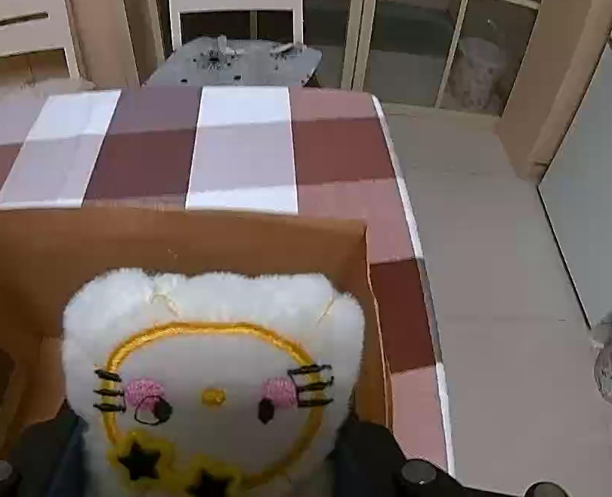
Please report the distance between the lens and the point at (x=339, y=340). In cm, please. 10.0 centimeters
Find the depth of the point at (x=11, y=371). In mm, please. 259 millimeters
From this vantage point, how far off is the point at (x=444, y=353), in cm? 117.9 centimeters
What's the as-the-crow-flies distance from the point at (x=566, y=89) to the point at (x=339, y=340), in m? 1.567 meters
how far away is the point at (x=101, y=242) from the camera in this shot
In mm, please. 227 millimeters
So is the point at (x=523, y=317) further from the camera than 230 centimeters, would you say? no
